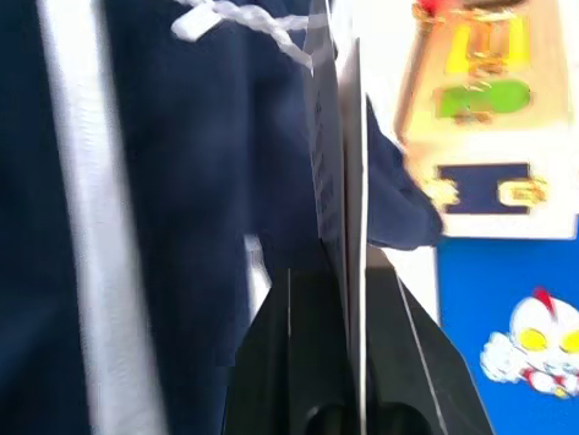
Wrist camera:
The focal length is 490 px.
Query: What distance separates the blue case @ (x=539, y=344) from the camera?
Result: That's 48 centimetres.
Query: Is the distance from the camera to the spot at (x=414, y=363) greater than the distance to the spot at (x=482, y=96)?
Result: no
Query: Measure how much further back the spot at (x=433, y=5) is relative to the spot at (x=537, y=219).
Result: I'd say 11 centimetres.
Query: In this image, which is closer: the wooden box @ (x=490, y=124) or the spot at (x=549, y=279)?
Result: Should be the wooden box @ (x=490, y=124).
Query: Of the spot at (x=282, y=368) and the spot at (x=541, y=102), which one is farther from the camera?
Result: I think the spot at (x=541, y=102).
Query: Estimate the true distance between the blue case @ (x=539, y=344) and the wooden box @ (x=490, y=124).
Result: The distance is about 23 centimetres.
